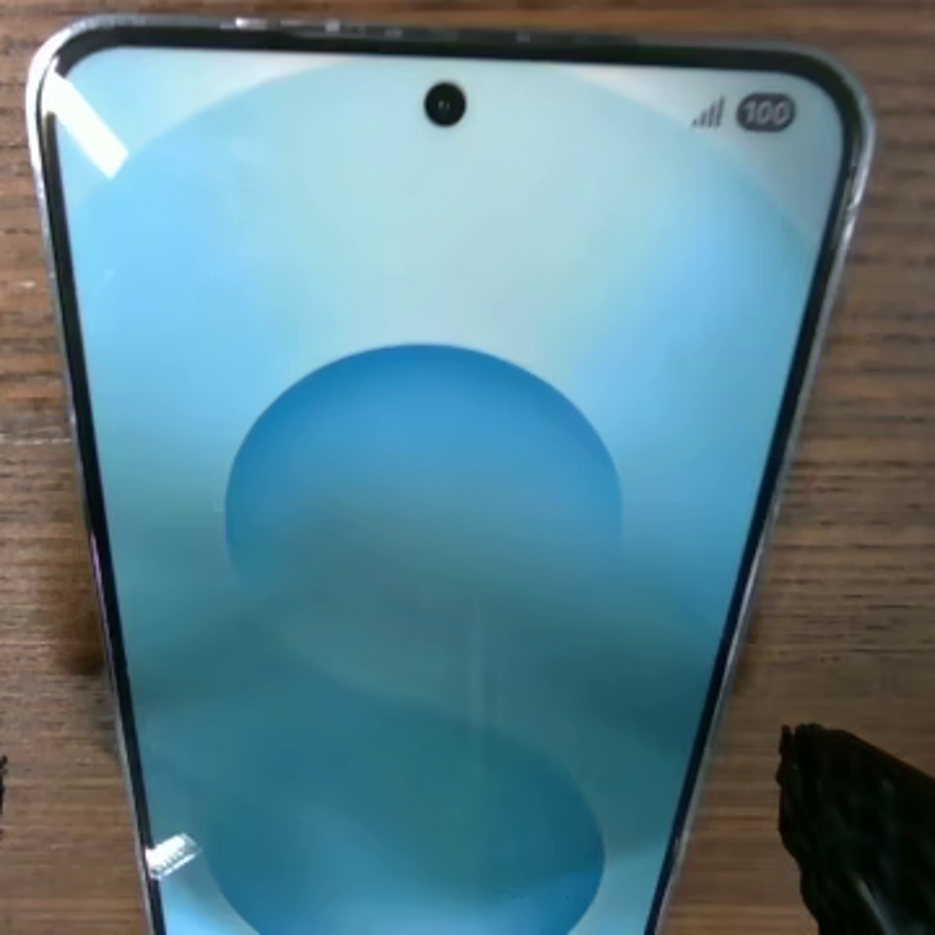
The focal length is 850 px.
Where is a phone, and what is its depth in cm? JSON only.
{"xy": [448, 250], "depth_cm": 7.8}
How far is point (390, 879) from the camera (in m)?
0.11
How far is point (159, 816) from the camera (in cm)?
11.2
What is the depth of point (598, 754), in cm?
10.5
